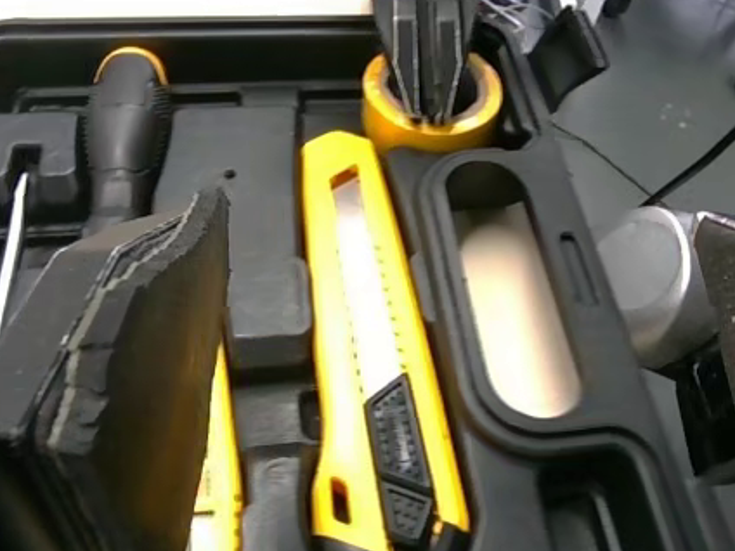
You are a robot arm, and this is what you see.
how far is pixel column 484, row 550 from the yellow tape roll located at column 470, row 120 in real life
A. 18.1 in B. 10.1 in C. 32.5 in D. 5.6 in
D
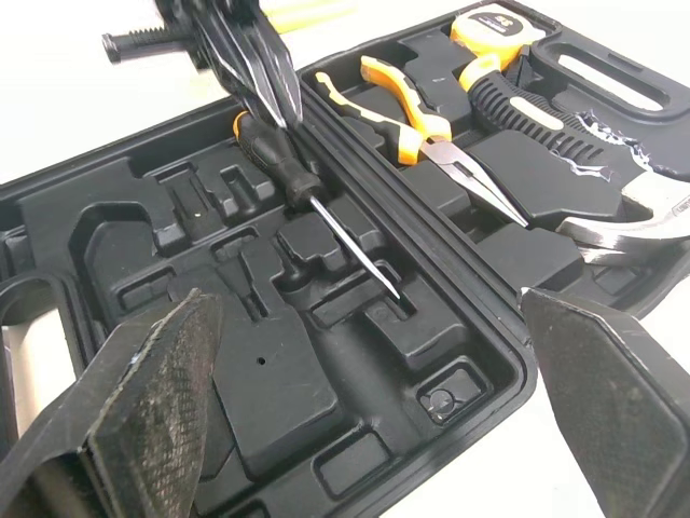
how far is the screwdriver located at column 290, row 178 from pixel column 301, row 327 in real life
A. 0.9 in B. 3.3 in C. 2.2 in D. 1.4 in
B
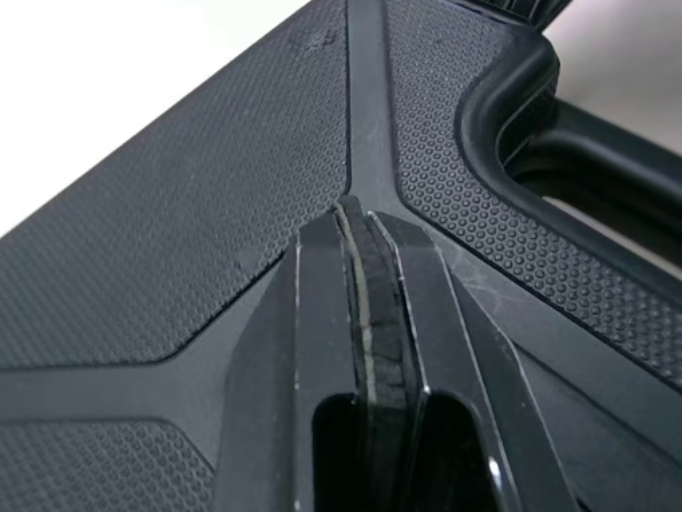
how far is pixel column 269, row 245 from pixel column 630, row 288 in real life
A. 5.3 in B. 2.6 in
B
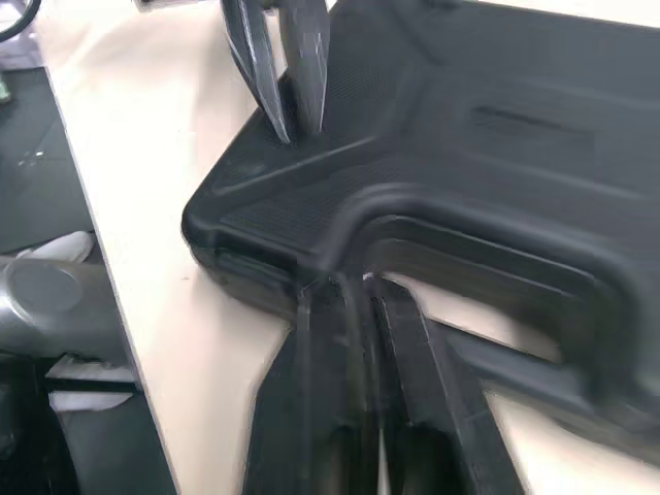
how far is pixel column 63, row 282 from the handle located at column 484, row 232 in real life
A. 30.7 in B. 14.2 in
B
